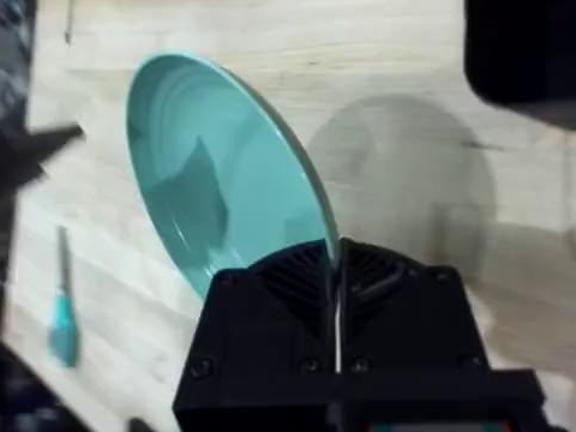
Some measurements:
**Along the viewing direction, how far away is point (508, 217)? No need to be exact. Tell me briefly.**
It's about 28 centimeters away.

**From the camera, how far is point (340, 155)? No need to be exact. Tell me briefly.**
About 37 centimeters.

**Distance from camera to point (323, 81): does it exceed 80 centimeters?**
No

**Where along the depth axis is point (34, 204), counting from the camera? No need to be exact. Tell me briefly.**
Close to 79 centimeters.

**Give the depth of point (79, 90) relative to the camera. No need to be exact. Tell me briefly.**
Around 69 centimeters.

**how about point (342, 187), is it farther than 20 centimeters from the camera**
Yes

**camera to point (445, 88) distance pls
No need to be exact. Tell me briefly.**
Roughly 31 centimeters.

